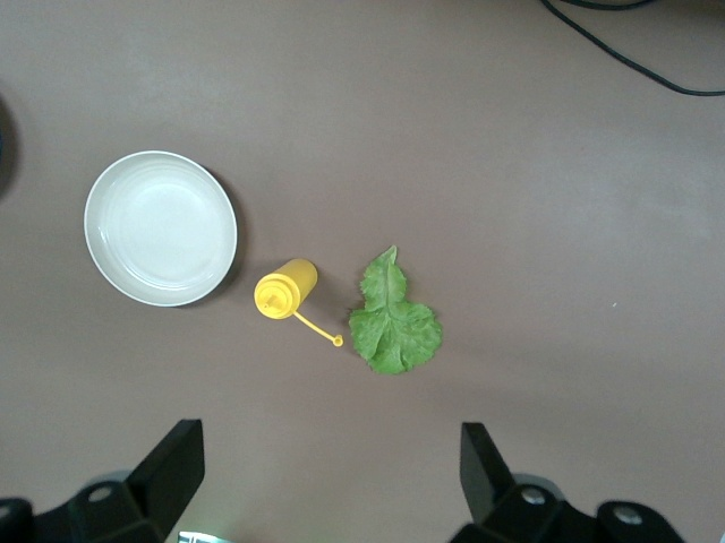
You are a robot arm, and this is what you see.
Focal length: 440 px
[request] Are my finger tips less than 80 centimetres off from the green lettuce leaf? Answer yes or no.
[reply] yes
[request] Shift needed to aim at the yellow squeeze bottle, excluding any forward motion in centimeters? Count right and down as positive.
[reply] [-7.1, -1.1]
